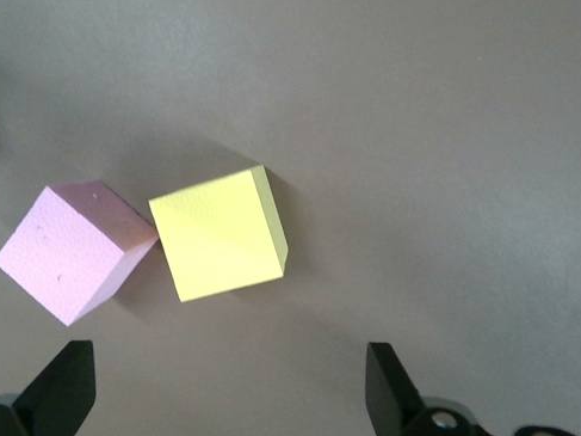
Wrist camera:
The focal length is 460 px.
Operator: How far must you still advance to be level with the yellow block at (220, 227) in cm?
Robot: The fingertips would come level with the yellow block at (220, 227) after a forward move of 9.1 centimeters.
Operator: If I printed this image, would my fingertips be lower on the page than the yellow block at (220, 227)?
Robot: Yes.
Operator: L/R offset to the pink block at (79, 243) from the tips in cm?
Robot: For the fingers to line up with the pink block at (79, 243), the hand should shift 9.3 centimeters left.
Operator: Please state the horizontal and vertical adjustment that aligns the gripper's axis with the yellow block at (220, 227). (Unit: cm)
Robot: Relative to where the gripper currently aims, the yellow block at (220, 227) lies 1.1 centimeters left and 3.6 centimeters up.
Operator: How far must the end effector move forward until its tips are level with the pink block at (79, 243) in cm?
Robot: Along the gripper's pointing direction, the pink block at (79, 243) lies ahead of the fingertips by 10.3 centimeters.
